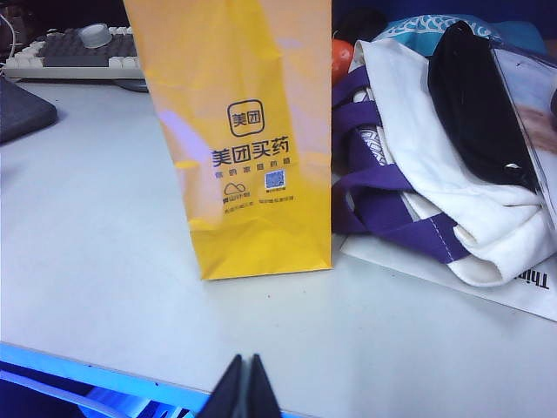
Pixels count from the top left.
Operator: If you want to line up with the bag at [237, 71], is it a left or a right move? Answer in a sentence.
Robot: Compared with the jaws, the bag at [237, 71] is off to the left.
Operator: up/down in my cam frame to face the bag at [237, 71]
Answer in a sentence.
Robot: Per the wrist feed, pointing the jaws at the bag at [237, 71] needs a move up.
